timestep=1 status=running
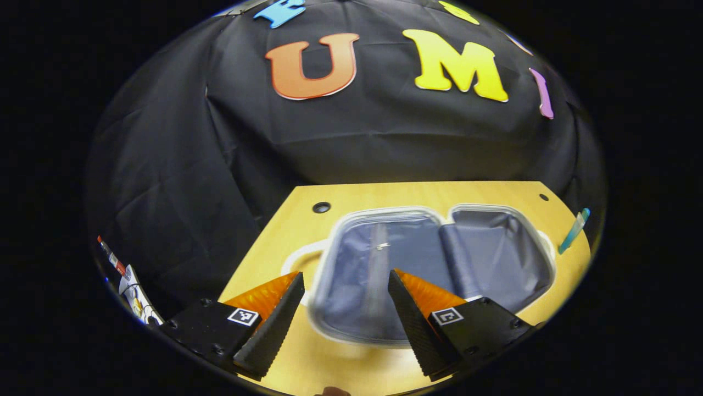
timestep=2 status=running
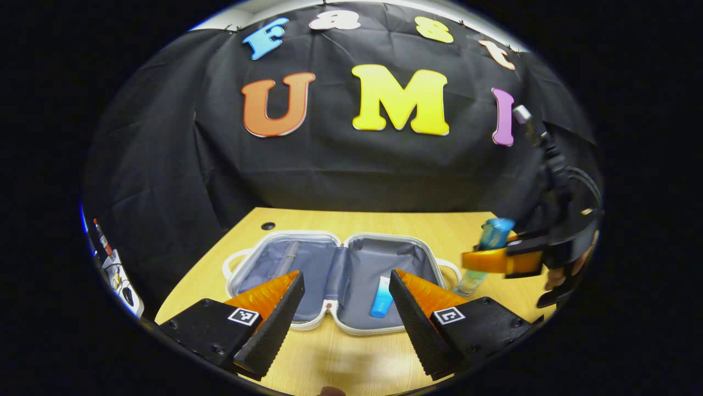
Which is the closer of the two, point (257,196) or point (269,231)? point (269,231)
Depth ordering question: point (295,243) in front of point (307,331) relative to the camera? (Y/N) N
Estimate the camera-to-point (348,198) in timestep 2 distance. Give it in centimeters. 69 centimeters
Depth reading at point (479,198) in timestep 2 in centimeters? 66 centimeters
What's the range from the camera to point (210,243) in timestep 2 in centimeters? 64 centimeters
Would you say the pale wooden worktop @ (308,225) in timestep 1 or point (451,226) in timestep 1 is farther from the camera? the pale wooden worktop @ (308,225) in timestep 1
